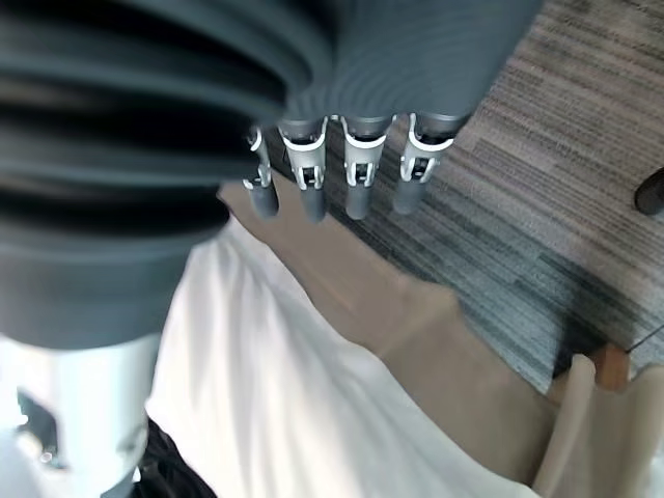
Q: If I'm looking through this camera, how far away is point column 225, row 240?
A: Somewhere near 16.1 in.
Q: What depth would a depth sensor at the camera report for point column 343, row 49?
A: About 2.6 in.
Q: I'm trying to figure out if point column 506, row 383 or point column 232, row 43 is closer to the camera. Which?
A: The closer one is point column 232, row 43.
